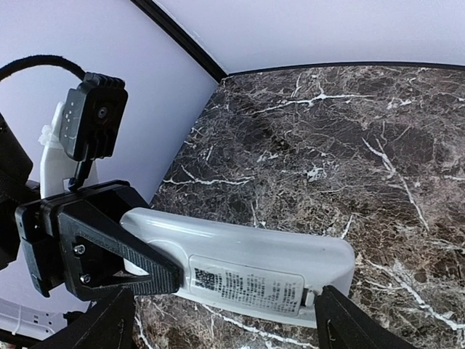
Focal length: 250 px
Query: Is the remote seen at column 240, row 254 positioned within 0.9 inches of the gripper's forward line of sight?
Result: yep
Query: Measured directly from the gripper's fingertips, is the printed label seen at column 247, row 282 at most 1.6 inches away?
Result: yep
